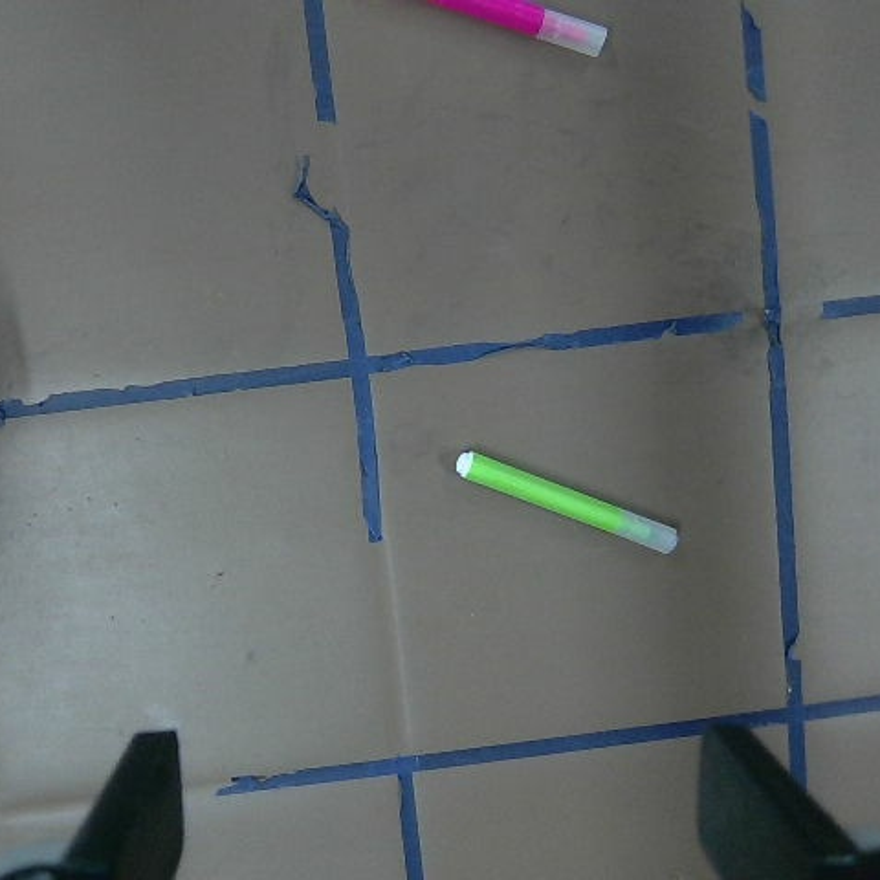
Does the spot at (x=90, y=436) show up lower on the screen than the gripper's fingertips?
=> No.
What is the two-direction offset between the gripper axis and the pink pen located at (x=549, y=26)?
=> Move 8.1 centimetres right and 25.1 centimetres up.
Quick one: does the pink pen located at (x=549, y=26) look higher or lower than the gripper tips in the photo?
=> The pink pen located at (x=549, y=26) is higher in the photo.
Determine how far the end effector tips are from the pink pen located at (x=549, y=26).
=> 41.2 centimetres from the fingertips.
